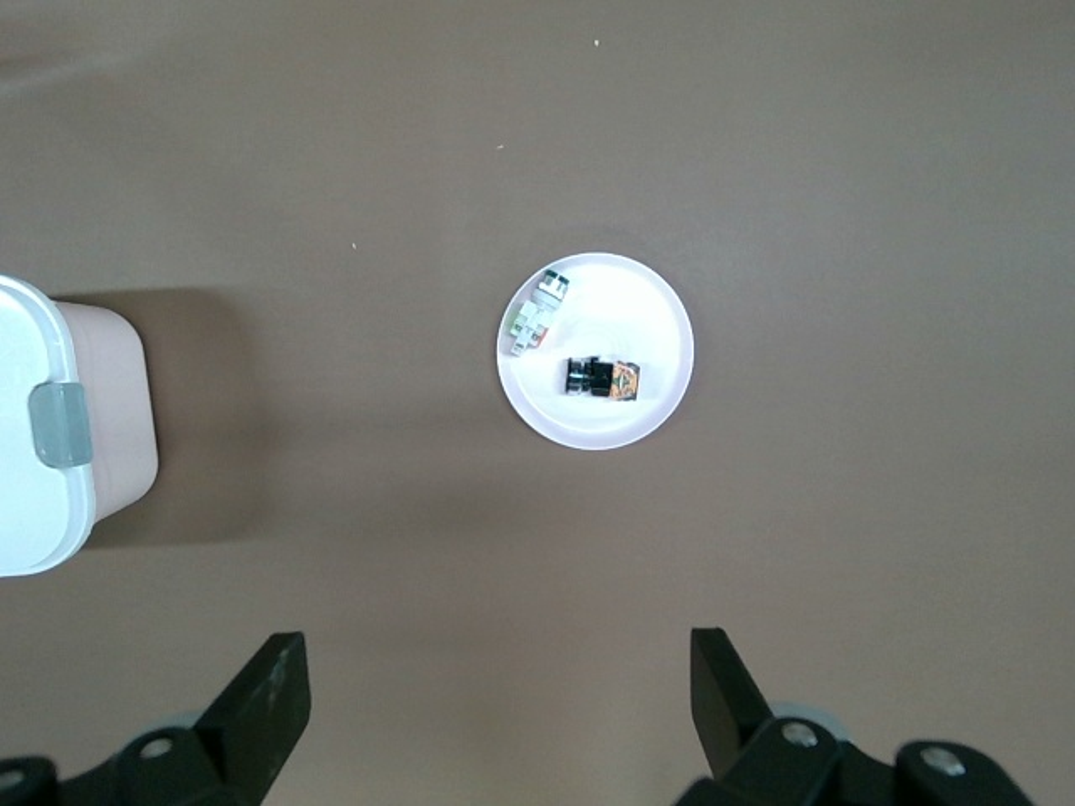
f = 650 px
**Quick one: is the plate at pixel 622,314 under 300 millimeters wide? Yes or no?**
Yes.

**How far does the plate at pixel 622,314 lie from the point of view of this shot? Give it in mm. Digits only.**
619

